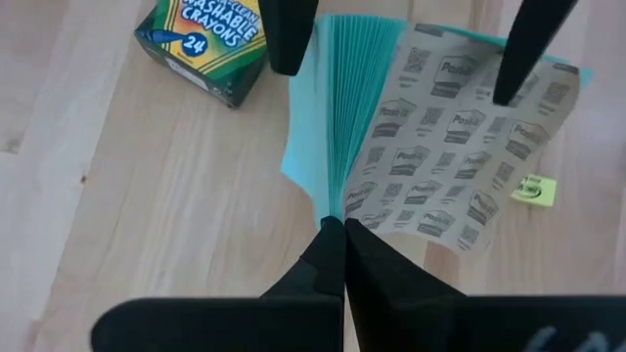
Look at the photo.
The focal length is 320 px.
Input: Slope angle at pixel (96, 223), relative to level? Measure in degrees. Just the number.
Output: 0
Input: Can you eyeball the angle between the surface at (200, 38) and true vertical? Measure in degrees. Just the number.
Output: 87
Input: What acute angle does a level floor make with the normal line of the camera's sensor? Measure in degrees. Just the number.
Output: 83
